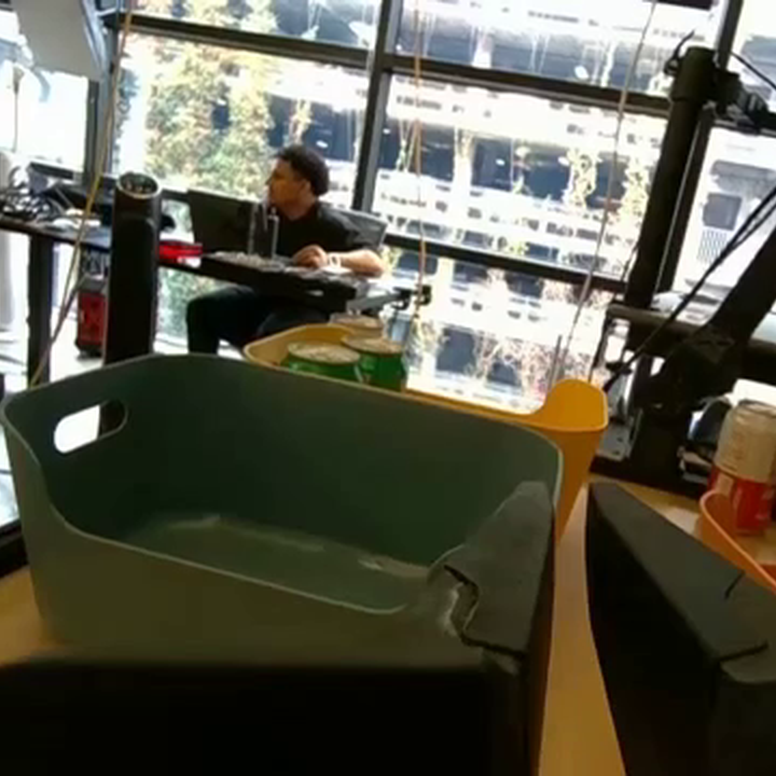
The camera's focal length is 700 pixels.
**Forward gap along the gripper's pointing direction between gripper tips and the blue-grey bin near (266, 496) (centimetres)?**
34.0

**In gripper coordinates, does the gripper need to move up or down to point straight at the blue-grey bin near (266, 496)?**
down

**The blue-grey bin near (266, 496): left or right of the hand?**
left

